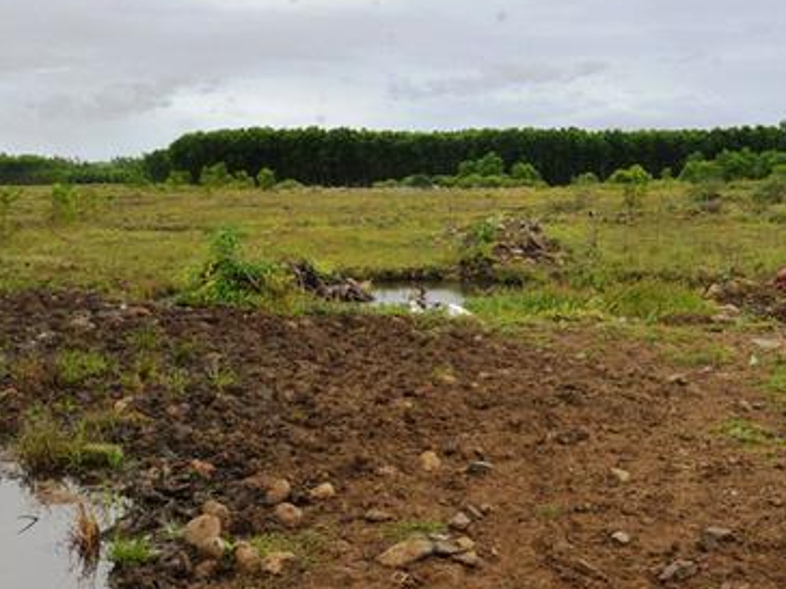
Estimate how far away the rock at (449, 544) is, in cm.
510.5
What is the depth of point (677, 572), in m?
4.742
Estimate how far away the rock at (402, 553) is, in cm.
503.1
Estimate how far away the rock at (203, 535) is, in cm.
530.1
